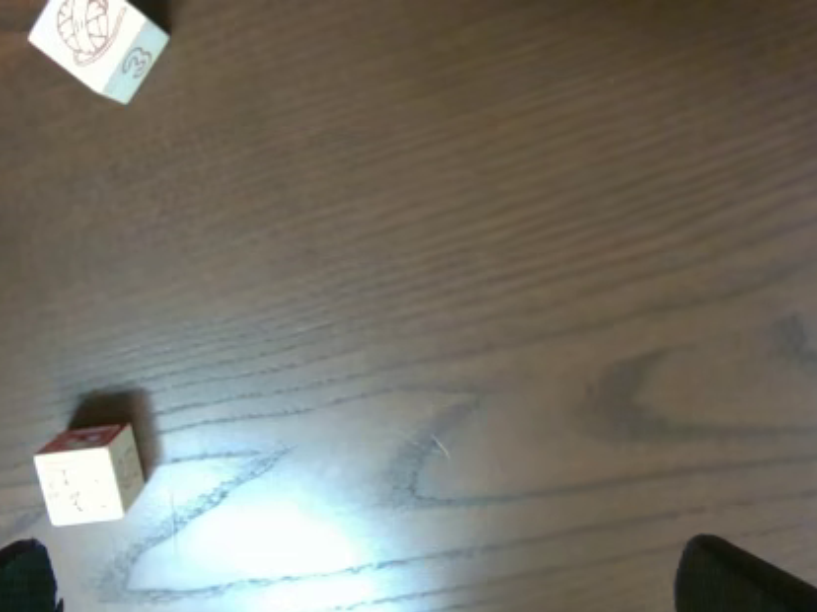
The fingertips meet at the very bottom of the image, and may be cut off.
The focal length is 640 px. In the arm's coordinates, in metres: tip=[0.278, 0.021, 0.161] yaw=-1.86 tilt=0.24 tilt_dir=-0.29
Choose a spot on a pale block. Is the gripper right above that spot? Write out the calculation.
Pale block: at (87, 462)
Spot straight below the gripper: (358, 356)
Gap right in the image ≈ -0.103 m
Gap up in the image ≈ -0.036 m
Image right, in the arm's axes = (cos(yaw), sin(yaw)) = (cos(-1.86), sin(-1.86)) = (-0.285, -0.958)
Image up, in the arm's axes = (-sin(yaw), cos(yaw)) = (0.958, -0.285)
Move = gap right * image right + gap up * image up = -0.103 * (-0.285, -0.958) + (-0.036) * (0.958, -0.285) = (-0.005, 0.109) m
Goal = tip + move = (0.278, 0.021) + (-0.005, 0.109) = (0.273, 0.130) m
Distance to move = sqrt((-0.005)^2 + 0.109^2) = 0.109 m
Lined up (within 0.02 m)? 0.109 >= 0.02, so no
